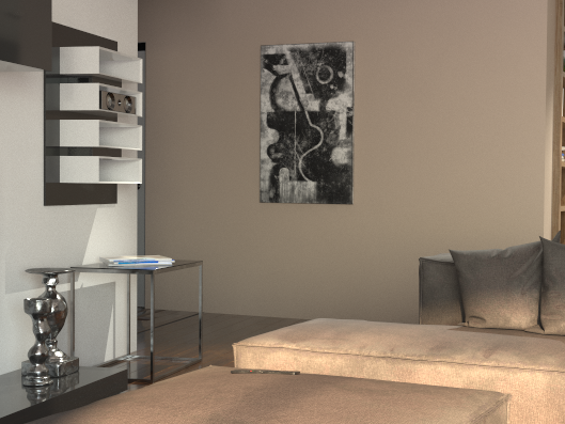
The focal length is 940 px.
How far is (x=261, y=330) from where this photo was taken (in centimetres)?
646

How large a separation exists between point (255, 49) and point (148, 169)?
1304 mm

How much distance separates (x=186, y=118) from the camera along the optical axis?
7.42m

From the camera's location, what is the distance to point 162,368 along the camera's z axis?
16.9ft

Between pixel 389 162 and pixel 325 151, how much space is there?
497 millimetres

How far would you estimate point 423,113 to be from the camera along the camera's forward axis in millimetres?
6507

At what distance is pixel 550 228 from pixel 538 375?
3400 mm

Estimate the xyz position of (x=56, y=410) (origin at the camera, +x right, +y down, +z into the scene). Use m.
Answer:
(-0.92, 0.82, 4.03)

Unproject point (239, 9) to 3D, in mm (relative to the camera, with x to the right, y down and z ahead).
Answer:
(-308, -1523, 7178)

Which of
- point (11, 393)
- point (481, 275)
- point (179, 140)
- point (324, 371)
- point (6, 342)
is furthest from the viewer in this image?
point (179, 140)

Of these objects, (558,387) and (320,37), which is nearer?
(558,387)

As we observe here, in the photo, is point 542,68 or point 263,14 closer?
point 542,68

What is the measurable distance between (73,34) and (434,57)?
101 inches

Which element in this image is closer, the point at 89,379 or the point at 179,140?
the point at 89,379

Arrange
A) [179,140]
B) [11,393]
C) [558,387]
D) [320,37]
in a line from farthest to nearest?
[179,140] → [320,37] → [11,393] → [558,387]

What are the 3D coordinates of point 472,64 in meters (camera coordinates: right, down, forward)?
(1.30, -1.01, 6.33)

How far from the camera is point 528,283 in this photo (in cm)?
366

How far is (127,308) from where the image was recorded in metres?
5.49

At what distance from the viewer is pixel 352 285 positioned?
679 centimetres

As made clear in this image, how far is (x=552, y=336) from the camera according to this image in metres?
3.46

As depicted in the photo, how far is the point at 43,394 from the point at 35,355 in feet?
0.77

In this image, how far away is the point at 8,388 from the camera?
13.8ft

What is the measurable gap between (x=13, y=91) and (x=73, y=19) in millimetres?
656
